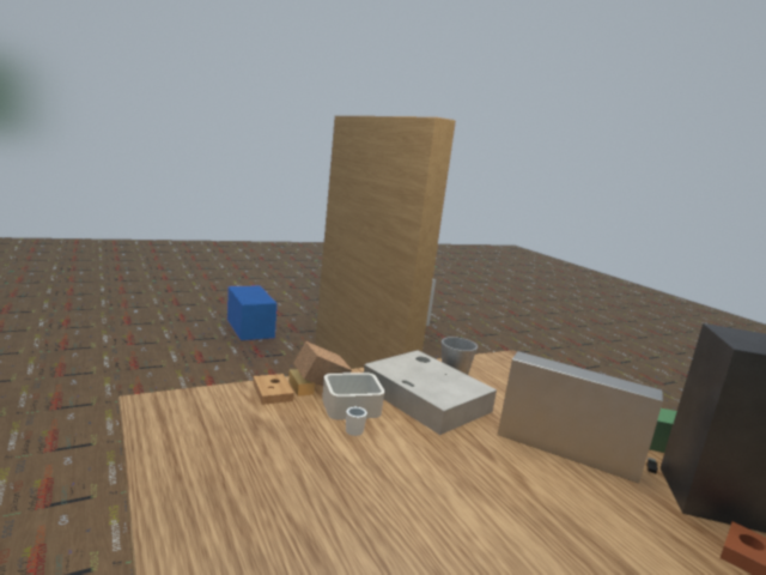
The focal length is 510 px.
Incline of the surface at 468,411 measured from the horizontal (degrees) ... 90°
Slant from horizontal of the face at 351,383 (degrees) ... 90°
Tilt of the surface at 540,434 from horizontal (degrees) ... 90°
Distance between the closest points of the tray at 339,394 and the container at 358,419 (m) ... 0.020 metres
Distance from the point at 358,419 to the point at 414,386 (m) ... 0.143 metres
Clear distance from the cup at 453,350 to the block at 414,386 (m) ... 0.018 metres
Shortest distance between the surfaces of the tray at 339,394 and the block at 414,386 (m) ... 0.012 metres
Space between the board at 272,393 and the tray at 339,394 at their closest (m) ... 0.052 metres
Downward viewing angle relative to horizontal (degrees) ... 15°
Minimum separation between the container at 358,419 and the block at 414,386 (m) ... 0.097 metres
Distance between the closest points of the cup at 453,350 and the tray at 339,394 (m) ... 0.177 metres
